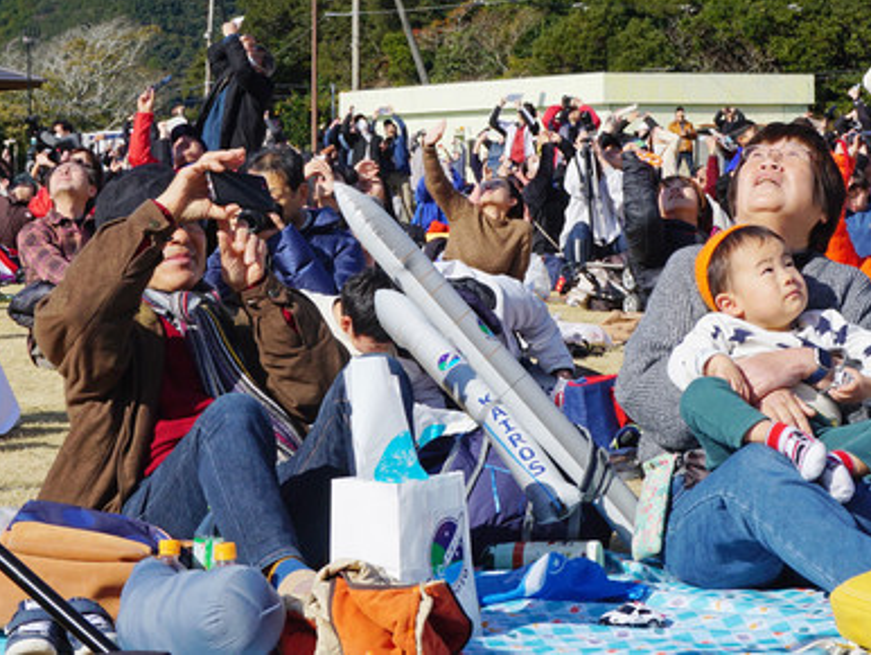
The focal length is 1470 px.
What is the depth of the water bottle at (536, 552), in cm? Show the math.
Edges: (488, 556), (605, 553)
Real size ≈ 32.2 cm
Size in the image = √((605 - 488)² + (556 - 553)²) = 117 px
Depth = focal length · real size / size in the image = 1470 · 32.2 / 117 = 404.6 cm
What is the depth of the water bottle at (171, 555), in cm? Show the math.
Edges: (172, 538), (173, 568)
Real size ≈ 6.5 cm
Size in the image = √((173 - 172)² + (568 - 538)²) = 30 px
Depth = focal length · real size / size in the image = 1470 · 6.5 / 30 = 318.5 cm
